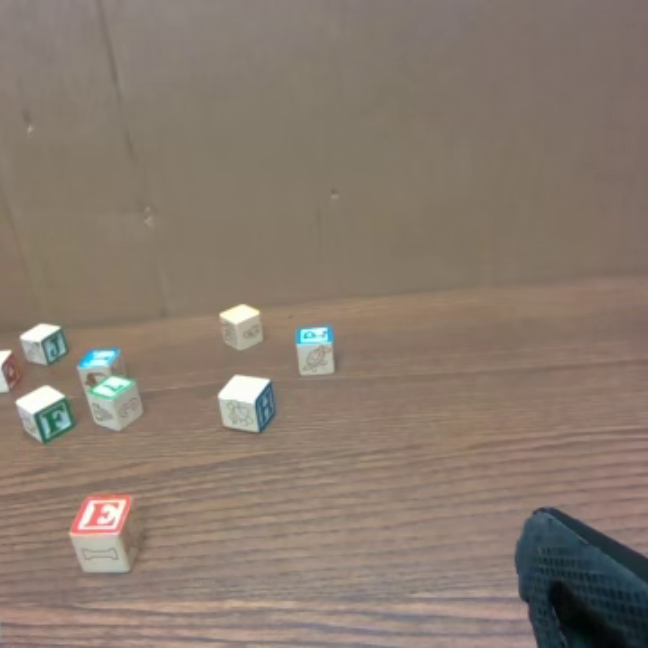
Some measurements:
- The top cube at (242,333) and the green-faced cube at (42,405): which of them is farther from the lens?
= top cube
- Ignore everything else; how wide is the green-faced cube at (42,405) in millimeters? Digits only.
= 38
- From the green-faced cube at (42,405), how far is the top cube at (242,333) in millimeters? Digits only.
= 189
